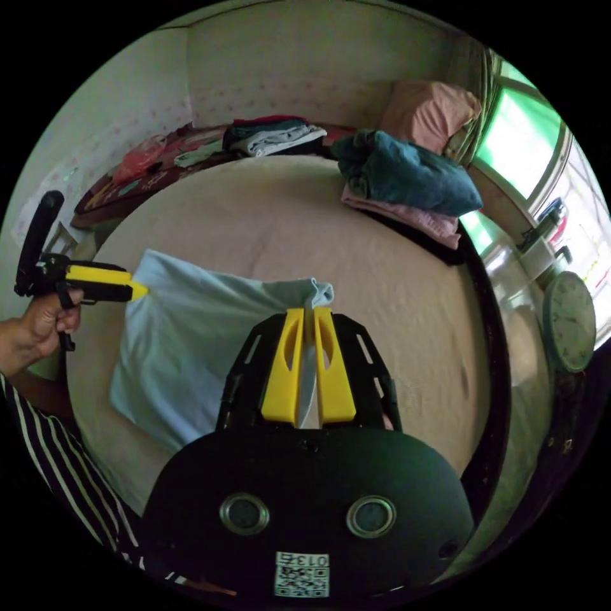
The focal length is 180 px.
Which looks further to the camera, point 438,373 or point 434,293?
point 434,293

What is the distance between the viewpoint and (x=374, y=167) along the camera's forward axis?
24.9 cm

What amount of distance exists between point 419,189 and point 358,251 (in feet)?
0.604

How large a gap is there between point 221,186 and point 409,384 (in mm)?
617

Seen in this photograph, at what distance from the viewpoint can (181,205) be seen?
1.159ft

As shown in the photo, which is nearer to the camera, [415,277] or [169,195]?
[415,277]

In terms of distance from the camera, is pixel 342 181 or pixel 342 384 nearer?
pixel 342 384

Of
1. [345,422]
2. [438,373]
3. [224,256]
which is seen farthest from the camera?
[224,256]

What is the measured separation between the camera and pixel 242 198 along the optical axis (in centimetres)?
36.3

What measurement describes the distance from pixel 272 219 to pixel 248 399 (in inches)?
13.84

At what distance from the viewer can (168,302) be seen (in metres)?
0.228

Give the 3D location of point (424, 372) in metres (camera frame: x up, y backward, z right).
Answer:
(-0.091, -0.223, 0.176)

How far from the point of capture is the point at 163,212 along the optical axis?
0.341 m

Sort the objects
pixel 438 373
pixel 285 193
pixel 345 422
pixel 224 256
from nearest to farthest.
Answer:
pixel 345 422, pixel 438 373, pixel 224 256, pixel 285 193

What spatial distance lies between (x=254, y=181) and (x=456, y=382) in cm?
64.3

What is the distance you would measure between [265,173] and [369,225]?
0.353m

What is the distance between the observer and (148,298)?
0.743 feet

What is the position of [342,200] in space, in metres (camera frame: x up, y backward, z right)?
(0.252, -0.353, 0.082)

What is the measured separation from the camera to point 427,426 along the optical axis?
190 millimetres

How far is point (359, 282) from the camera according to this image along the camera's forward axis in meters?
0.280

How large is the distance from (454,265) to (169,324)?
0.567 meters

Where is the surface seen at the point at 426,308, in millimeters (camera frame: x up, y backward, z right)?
(6, -271, 210)

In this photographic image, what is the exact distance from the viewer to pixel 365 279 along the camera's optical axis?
283mm
